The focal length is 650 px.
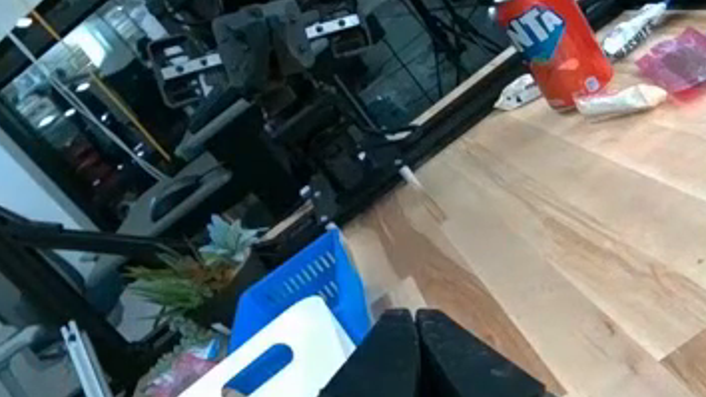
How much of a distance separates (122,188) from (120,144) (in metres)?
0.26

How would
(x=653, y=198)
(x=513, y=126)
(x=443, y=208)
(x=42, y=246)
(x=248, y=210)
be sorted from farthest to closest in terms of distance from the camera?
1. (x=248, y=210)
2. (x=42, y=246)
3. (x=513, y=126)
4. (x=443, y=208)
5. (x=653, y=198)

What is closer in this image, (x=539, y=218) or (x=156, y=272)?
(x=539, y=218)

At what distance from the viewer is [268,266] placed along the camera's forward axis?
772 mm

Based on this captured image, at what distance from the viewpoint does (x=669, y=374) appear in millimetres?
299

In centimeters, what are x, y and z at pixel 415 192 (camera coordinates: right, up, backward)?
(6.8, 0.6, -69.6)

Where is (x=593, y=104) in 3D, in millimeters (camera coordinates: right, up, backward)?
(208, 81, -560)

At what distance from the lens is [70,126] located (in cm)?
362.9

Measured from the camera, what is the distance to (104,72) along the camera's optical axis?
3.63m

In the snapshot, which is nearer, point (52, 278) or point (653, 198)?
point (653, 198)

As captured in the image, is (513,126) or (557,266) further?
(513,126)

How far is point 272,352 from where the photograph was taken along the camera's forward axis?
434 mm

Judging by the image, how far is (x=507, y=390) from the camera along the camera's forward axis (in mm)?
73

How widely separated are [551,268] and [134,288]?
0.46 meters

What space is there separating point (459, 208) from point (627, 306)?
0.25 m

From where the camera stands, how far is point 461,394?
7.3cm

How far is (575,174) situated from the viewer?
20.06 inches

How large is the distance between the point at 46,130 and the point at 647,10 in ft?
11.71

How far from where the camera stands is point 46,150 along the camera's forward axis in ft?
11.83

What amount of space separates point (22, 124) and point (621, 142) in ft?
12.07

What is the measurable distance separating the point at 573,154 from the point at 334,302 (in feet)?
0.81

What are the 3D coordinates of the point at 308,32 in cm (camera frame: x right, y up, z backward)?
(-3.9, 14.3, -56.8)

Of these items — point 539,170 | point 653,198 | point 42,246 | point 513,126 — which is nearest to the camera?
point 653,198
